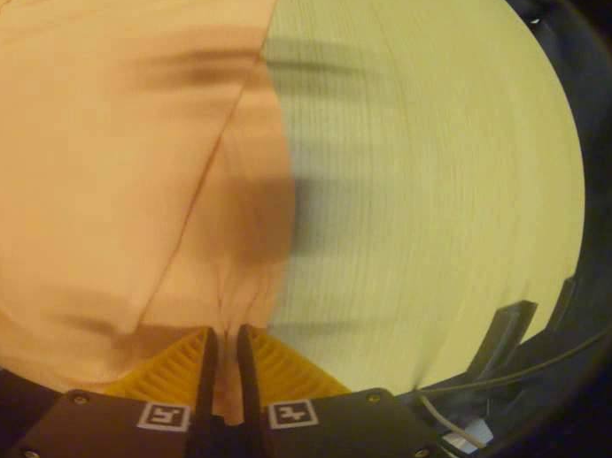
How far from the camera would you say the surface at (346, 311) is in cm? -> 14.7
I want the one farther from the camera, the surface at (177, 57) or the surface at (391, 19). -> surface at (391, 19)
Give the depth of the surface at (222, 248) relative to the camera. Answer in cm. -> 12.6
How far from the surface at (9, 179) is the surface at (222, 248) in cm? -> 12.9
